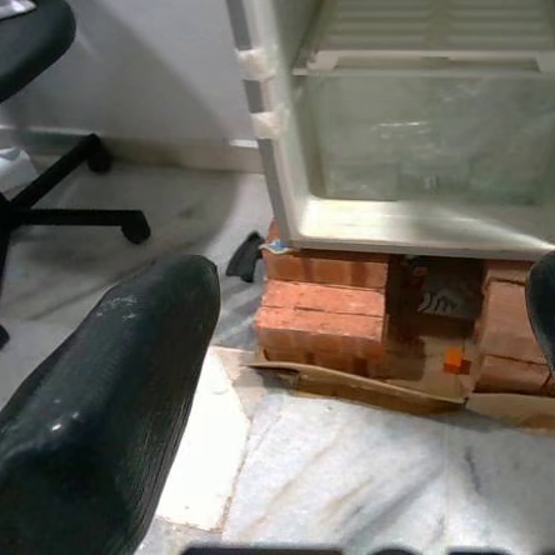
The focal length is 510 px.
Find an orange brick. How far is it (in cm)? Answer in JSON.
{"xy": [501, 374], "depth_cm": 74.3}
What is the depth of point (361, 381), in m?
0.79
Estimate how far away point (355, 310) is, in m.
0.80
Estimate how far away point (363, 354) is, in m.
0.80
